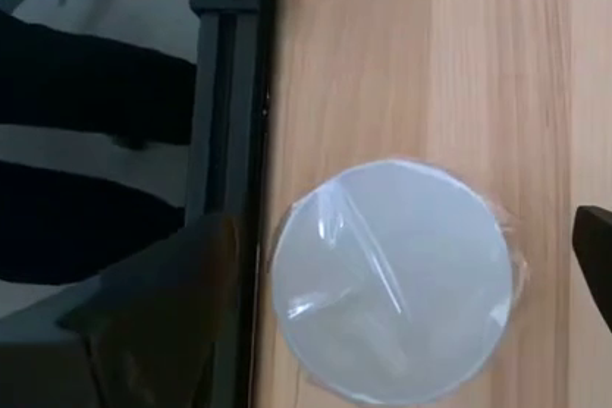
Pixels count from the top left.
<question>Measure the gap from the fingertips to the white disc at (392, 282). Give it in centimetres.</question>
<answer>about 2.8 cm</answer>
